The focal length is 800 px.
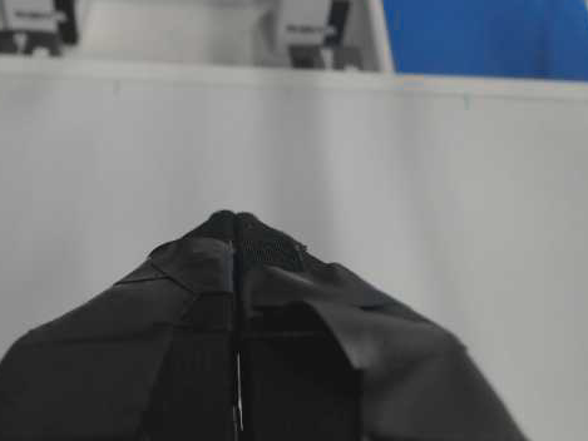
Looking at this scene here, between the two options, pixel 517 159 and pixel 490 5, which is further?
pixel 490 5

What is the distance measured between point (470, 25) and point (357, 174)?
26.6 centimetres

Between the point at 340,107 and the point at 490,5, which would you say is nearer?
the point at 340,107

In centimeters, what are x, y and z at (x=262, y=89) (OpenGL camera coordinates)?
(-1.9, 7.8, -47.6)

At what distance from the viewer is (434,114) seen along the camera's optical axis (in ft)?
1.585

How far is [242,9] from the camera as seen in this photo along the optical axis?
2.106ft

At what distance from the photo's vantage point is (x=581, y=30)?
668 mm

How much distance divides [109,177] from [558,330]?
0.247 meters

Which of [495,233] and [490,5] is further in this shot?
[490,5]

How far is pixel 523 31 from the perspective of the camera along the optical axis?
65.8 centimetres

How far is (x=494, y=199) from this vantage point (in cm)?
45.5

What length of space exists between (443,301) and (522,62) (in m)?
0.291

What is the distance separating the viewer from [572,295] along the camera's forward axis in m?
0.427

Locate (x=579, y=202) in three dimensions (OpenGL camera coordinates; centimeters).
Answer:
(16.2, 1.0, -46.1)

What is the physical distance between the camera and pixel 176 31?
613mm

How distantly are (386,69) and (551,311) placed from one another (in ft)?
0.704

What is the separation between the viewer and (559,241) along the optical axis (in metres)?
0.445

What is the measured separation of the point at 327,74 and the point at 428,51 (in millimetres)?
166

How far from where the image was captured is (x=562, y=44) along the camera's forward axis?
653mm

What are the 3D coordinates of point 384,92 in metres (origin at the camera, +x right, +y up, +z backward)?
(0.055, 0.078, -0.487)

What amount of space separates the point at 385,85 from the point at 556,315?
16.8 cm
